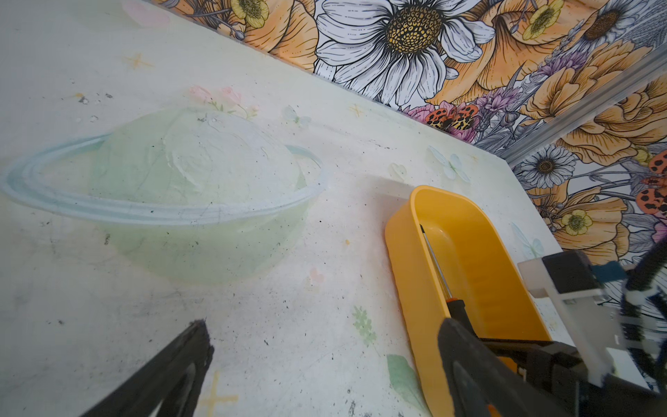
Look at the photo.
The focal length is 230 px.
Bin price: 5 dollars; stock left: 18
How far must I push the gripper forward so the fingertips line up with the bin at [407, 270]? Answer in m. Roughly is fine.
0.13 meters.

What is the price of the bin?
The bin costs 5 dollars.

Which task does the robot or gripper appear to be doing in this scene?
Handling something at a container

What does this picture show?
A yellow bin with a tool-like item in it stands on a pale surface printed with a ringed planet, with dark gripper fingers in front and a bold floral pattern behind.

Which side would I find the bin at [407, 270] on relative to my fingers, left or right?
The answer is right.

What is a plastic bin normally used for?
It is normally used for holding and storing things.

